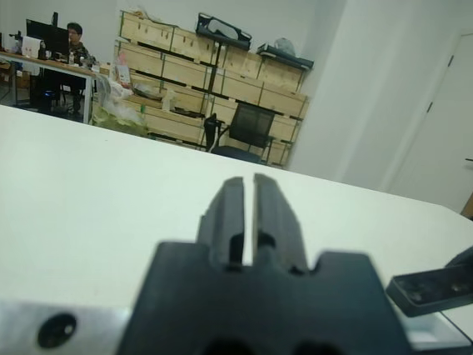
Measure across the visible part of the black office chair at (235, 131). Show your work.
Physical size ≈ 61.9 cm
Edge pixels: (204, 127), (269, 136)
Apparent size = √((269 - 204)² + (136 - 127)²) = 66 px
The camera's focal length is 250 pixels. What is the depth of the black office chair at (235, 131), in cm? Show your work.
Distance from the camera = focal length · physical size / apparent size = 250 · 61.9 / 66 = 234.5 cm
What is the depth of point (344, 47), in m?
2.312
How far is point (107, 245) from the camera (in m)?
0.228
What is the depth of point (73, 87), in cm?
293.1
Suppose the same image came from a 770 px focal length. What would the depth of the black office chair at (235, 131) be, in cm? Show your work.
Distance from the camera = focal length · physical size / apparent size = 770 · 61.9 / 66 = 722.2 cm
